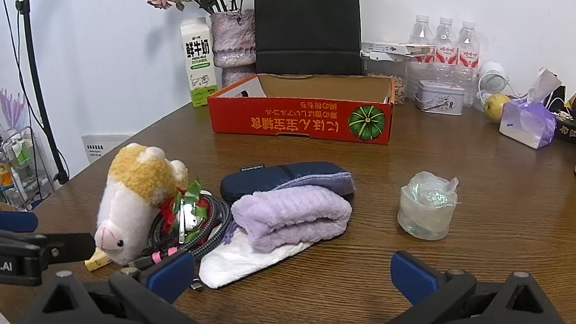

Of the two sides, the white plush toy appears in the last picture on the left.
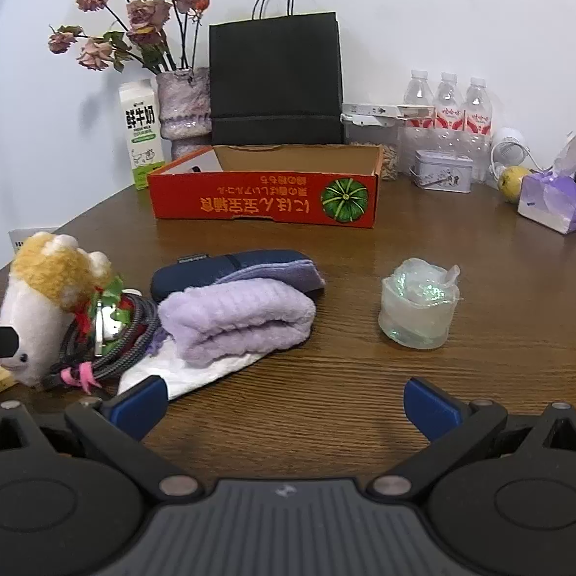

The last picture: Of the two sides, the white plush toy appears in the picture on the left.
